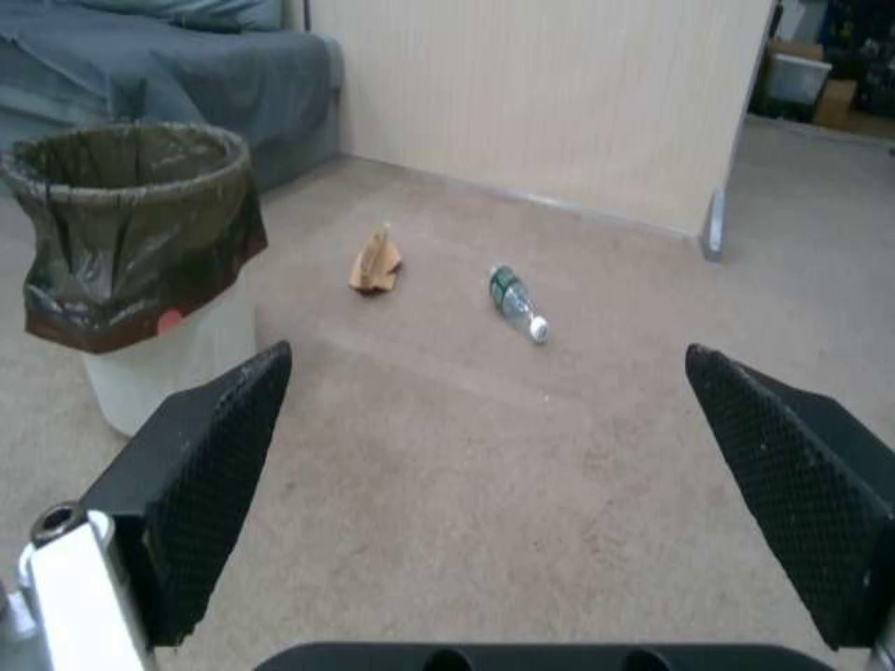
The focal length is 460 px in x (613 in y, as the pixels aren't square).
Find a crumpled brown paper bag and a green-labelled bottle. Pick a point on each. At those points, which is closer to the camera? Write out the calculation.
Crumpled brown paper bag: at (376, 262), depth ~ 95.3 cm
Green-labelled bottle: at (516, 302), depth ~ 84.2 cm
Comparison: 84.2 < 95.3
Closer to the camera: green-labelled bottle
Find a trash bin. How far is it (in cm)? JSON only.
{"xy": [140, 260], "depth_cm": 46.0}
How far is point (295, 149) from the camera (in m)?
1.358
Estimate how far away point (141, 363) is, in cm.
53.0
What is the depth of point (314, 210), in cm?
116.8
